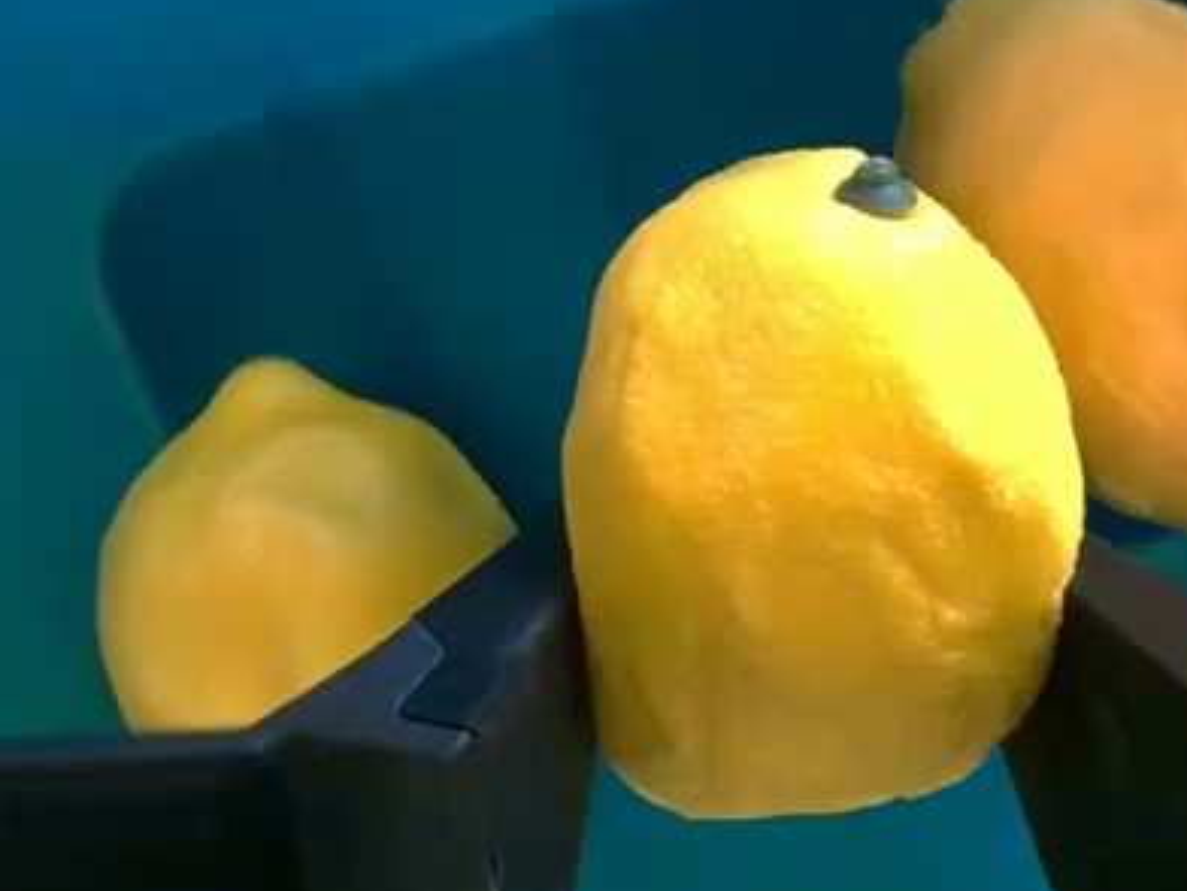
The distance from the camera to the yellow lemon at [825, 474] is 7.6 cm.
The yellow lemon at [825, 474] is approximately 4.3 cm in width.
